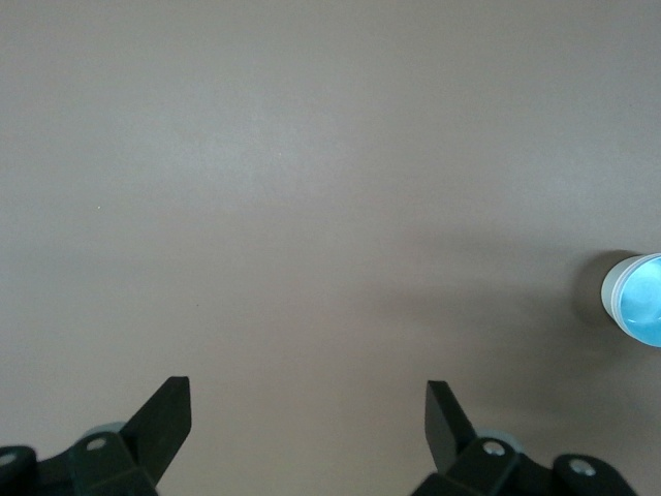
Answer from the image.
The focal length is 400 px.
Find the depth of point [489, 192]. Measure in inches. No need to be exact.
Its depth is about 22 inches.
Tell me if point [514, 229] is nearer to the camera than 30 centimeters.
no
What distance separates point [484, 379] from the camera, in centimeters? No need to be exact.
Estimated at 59 centimeters.
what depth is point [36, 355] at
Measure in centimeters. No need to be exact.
I'd say 64 centimeters.
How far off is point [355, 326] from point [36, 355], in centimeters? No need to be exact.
I'd say 52 centimeters.
